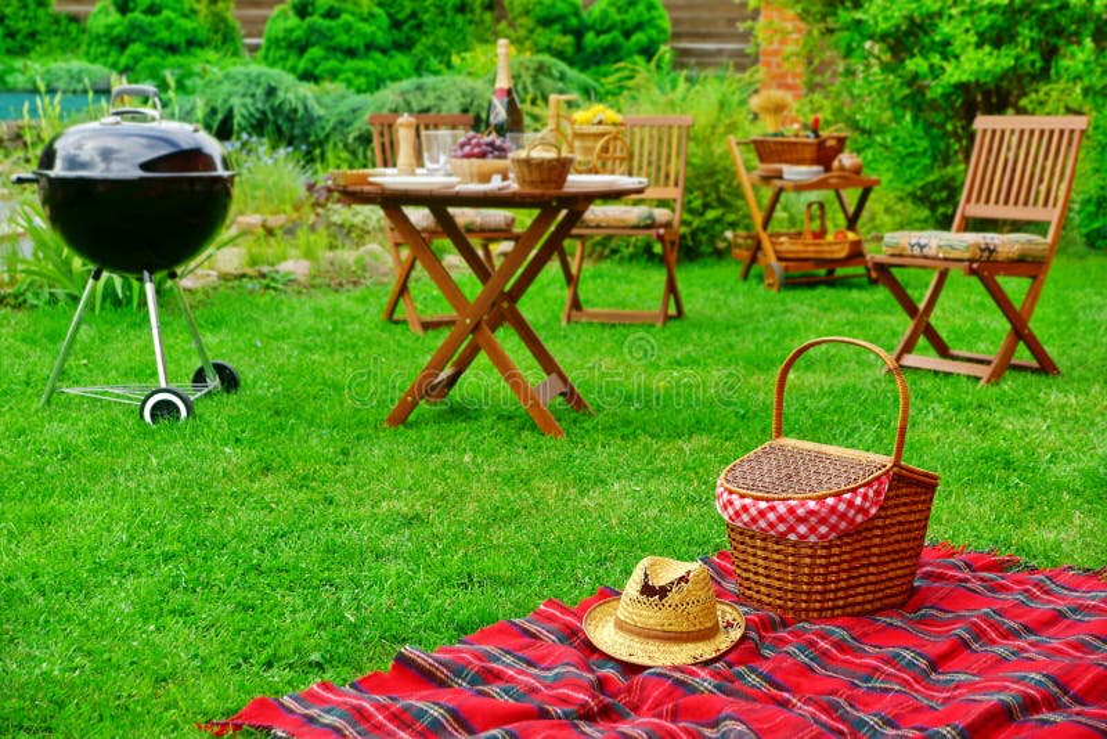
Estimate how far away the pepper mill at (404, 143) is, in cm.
484.8
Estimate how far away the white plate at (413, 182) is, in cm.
447.3
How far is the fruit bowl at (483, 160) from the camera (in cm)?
457.4
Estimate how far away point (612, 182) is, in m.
4.809
